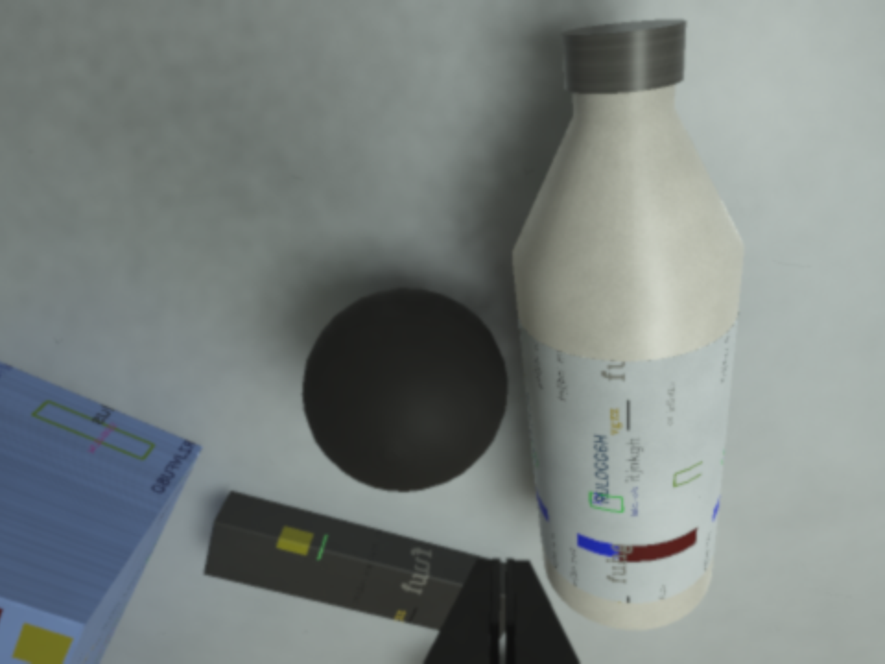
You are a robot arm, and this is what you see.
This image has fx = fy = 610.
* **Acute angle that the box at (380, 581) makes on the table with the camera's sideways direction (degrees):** 18
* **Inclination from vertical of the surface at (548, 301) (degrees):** 43
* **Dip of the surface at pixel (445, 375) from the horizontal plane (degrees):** 50
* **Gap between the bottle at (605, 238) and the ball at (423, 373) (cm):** 0.6
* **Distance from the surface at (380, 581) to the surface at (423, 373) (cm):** 14.7
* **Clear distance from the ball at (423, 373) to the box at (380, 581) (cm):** 7.3
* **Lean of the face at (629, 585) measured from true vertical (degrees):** 83
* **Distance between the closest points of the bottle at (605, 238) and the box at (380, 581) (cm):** 4.5
